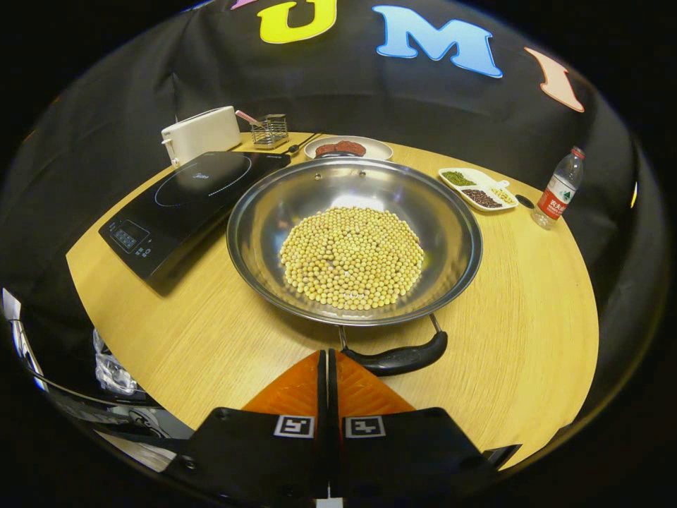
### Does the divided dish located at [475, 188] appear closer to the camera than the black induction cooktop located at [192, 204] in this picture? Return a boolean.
false

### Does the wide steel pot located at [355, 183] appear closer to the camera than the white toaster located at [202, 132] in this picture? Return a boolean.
true

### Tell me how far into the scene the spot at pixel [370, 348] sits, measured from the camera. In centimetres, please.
19.8 centimetres

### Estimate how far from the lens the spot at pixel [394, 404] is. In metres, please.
0.080 metres

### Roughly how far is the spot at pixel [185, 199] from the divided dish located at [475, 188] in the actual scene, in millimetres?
546 millimetres

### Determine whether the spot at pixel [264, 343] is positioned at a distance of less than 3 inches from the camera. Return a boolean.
false

